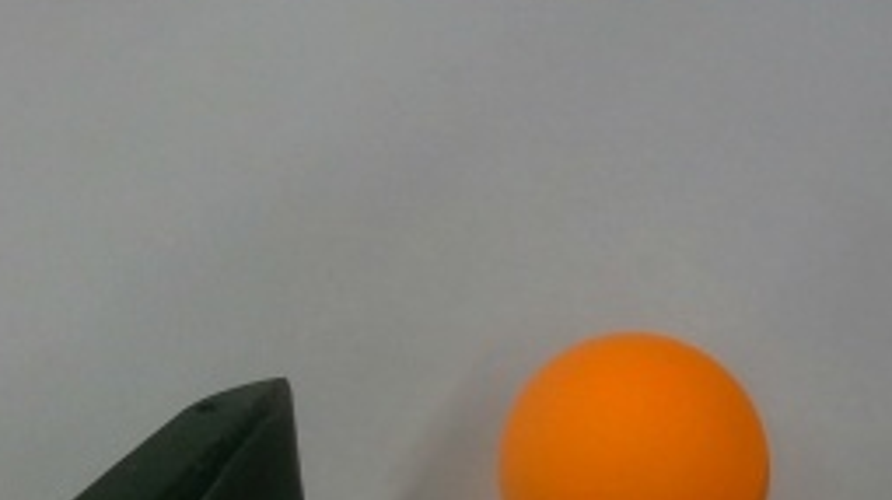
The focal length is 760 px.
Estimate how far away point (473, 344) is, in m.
0.152
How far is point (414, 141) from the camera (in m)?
0.188
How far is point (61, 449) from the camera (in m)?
0.129
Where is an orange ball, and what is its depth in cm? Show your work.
Position in the image: (631, 442)
Endpoints: (501, 468), (767, 468)
Apparent size = 767 − 501 = 266 px
Physical size ≈ 3.7 cm
Distance = focal length × physical size / apparent size = 760 × 3.7 / 266 = 10.6 cm
